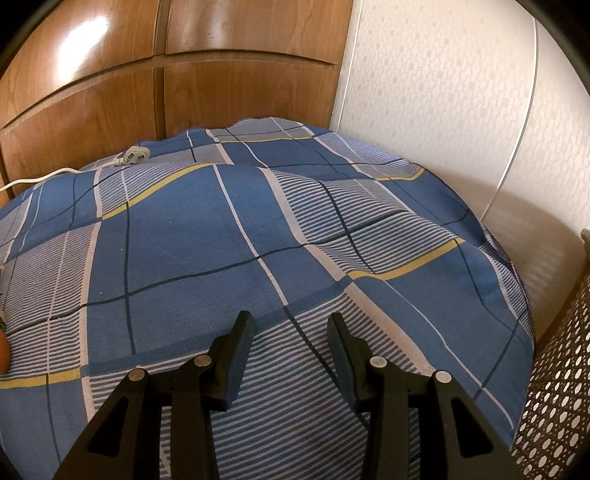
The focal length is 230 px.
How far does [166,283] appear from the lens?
0.418 ft

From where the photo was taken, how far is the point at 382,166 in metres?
0.322

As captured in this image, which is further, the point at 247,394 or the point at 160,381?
the point at 247,394

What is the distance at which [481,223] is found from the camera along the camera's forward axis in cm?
21.7

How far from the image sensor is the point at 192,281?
0.432 feet

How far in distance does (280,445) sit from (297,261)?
11.2 centimetres

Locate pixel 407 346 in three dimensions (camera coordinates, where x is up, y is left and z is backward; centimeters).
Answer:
(-4.2, -5.5, -9.2)

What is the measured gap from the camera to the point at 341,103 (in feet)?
1.419

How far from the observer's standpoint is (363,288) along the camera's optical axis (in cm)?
12.8

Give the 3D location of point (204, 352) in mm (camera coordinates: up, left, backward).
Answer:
(-48, 44, -102)

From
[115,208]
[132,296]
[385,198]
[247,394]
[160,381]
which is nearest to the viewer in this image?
[160,381]

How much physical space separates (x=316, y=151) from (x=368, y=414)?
1.089ft

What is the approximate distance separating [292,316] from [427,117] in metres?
0.394

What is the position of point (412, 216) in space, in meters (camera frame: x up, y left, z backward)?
(0.034, -0.104, -0.171)

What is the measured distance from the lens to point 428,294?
0.144m

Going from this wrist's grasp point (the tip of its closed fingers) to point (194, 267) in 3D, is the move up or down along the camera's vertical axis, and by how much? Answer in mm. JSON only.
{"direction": "up", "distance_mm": 30}

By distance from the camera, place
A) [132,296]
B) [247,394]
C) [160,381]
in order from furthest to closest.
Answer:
[132,296]
[247,394]
[160,381]

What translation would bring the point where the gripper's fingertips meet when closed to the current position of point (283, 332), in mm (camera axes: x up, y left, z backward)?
(-4, 5, 12)

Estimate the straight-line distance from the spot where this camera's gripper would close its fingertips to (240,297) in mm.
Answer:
33

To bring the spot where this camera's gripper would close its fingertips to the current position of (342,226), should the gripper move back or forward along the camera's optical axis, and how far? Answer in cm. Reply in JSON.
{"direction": "forward", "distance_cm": 4.6}

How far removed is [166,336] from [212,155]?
0.798 feet

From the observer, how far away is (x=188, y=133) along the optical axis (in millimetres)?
329

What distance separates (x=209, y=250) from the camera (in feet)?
0.500

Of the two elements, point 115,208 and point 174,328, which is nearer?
point 174,328

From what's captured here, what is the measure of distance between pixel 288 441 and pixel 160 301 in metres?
0.103

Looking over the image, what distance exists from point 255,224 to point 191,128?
31.2 centimetres
